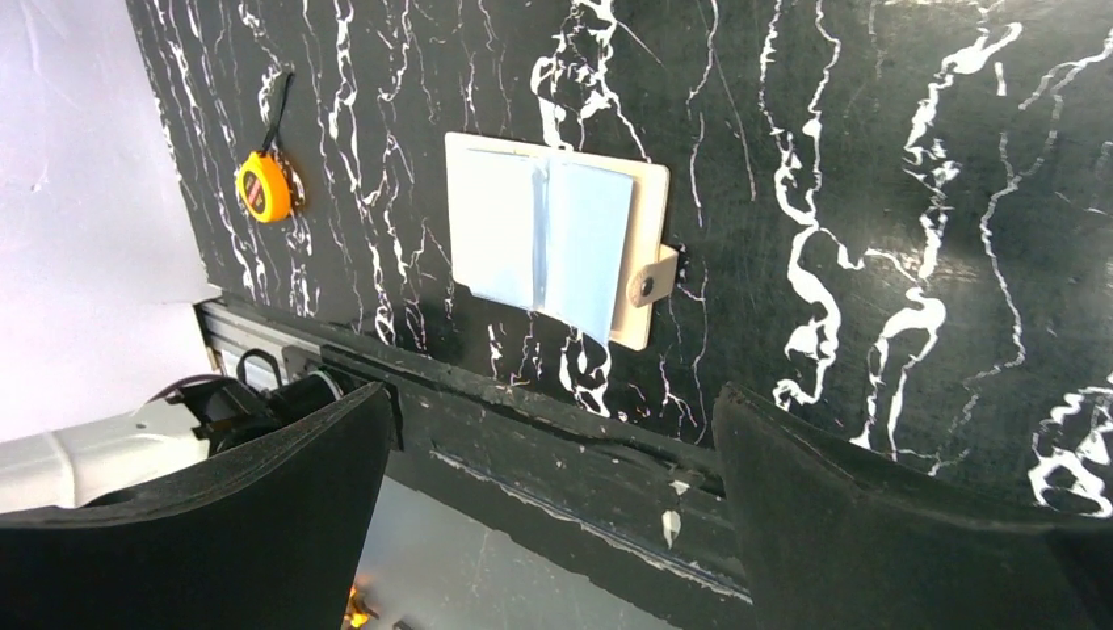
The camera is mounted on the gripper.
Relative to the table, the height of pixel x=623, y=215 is 0.7 in.
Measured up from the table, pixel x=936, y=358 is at 0.0 in.
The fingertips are 6.6 in off the table.
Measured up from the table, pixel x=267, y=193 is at 0.7 in.
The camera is 10.6 in above the table.
